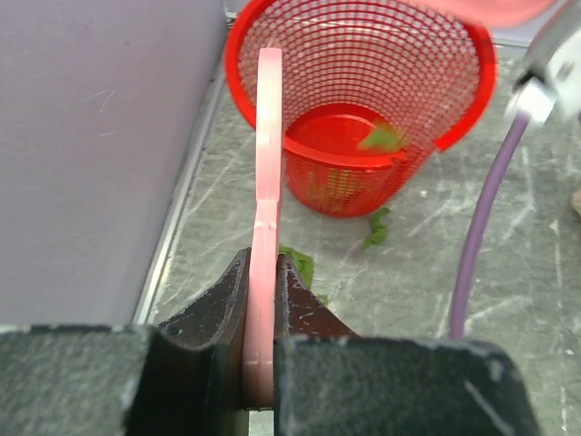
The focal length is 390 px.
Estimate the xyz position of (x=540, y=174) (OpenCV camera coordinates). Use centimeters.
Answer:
(35.7, -6.2, 55.1)

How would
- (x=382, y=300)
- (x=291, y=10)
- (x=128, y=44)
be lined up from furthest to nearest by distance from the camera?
1. (x=382, y=300)
2. (x=291, y=10)
3. (x=128, y=44)

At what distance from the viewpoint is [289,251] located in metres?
0.518

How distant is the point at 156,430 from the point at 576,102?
0.827 feet

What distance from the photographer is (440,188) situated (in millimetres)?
550

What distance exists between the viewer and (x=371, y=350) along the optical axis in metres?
0.034

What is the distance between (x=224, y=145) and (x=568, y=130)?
20.29 inches

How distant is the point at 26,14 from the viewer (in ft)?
0.913

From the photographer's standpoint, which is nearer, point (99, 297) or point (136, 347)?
point (136, 347)

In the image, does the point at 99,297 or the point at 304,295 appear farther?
the point at 99,297

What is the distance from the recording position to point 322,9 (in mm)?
455

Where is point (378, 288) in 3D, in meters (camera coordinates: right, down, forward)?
(0.114, 0.091, 0.504)

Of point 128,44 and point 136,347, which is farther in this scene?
point 128,44

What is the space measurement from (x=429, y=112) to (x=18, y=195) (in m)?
0.432

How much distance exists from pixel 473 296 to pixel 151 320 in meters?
0.417

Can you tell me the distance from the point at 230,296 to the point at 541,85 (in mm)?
212

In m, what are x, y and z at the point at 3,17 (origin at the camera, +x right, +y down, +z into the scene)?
(-0.199, -0.139, 0.261)

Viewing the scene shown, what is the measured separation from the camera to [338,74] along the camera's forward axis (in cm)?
54.2

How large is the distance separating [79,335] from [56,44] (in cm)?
36.1

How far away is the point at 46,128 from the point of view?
1.036 ft

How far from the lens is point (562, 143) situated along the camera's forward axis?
1.860ft

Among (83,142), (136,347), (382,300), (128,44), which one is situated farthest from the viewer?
(382,300)

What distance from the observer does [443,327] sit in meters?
0.483
